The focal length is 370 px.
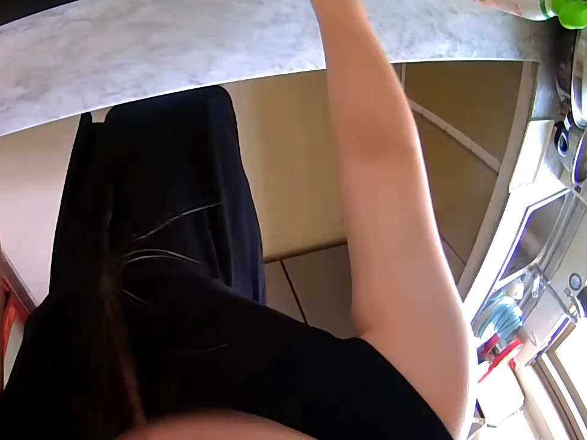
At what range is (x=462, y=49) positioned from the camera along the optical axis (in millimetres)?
565

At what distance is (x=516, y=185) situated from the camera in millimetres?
863

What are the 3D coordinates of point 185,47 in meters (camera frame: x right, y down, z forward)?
(-0.124, -0.217, 0.408)

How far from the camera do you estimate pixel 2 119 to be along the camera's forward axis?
0.36 metres

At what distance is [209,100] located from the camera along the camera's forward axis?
822 millimetres

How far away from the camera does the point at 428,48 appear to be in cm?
53.4

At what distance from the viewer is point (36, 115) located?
0.38 meters

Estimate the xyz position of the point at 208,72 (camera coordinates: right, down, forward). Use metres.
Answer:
(-0.101, -0.189, 0.436)

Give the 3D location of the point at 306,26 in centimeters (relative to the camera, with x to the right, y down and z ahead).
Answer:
(3.2, -25.9, 45.2)

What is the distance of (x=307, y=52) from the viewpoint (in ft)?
1.55

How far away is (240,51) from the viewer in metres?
0.44

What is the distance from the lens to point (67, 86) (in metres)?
0.37
